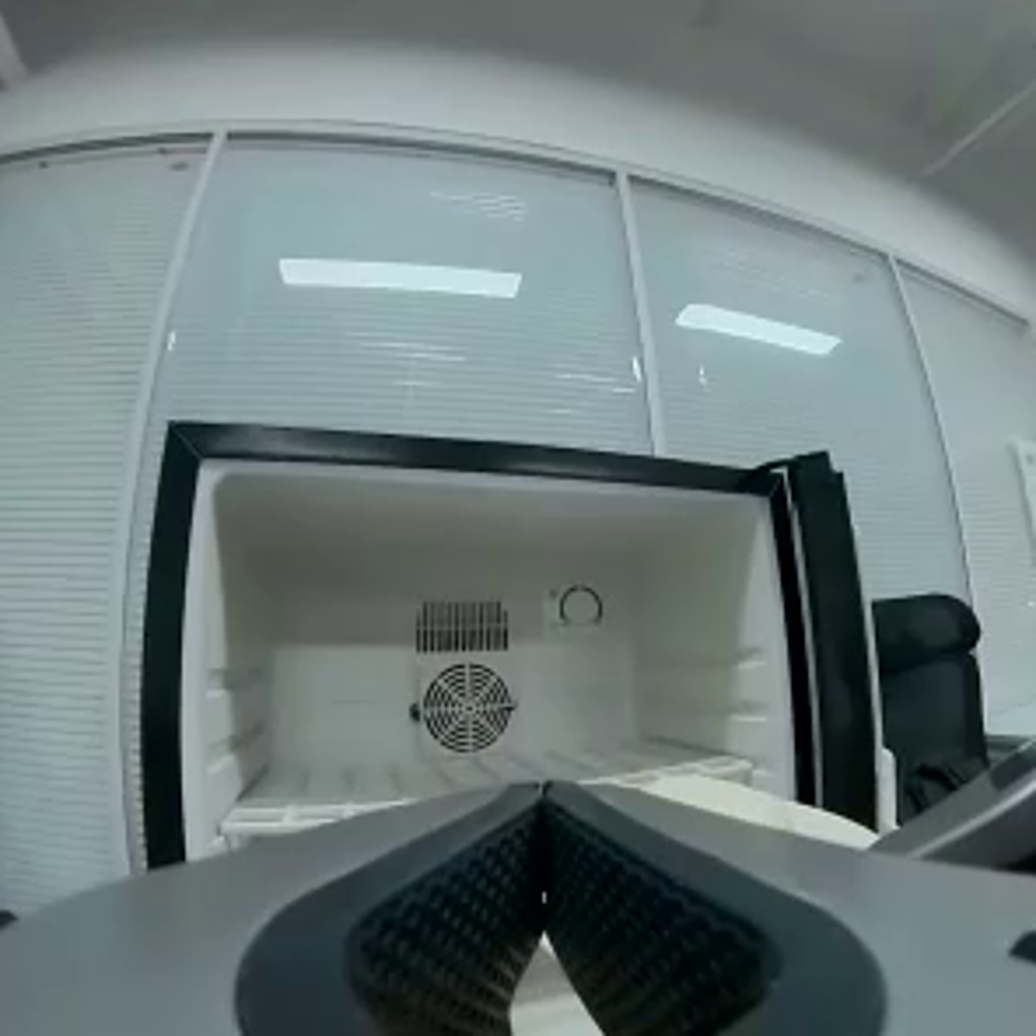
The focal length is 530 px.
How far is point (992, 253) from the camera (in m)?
1.92
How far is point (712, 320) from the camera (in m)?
1.25
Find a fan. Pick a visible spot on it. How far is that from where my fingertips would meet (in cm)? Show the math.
Where the fingertips would meet: pixel (580, 775), depth ~ 11.0 cm
Fan: pixel (460, 701), depth ~ 44.1 cm
Forward = object depth - fingertip depth = 44.1 - 11.0 = 33.1 cm
Right of the fingertips ~ -8.0 cm
Down from the fingertips ~ 9.3 cm
Distance = sqrt(forward**2 + right**2 + down**2) = sqrt(33.1**2 + (-8.0)**2 + 9.3**2) = 35.3 cm
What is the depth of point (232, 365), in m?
0.90
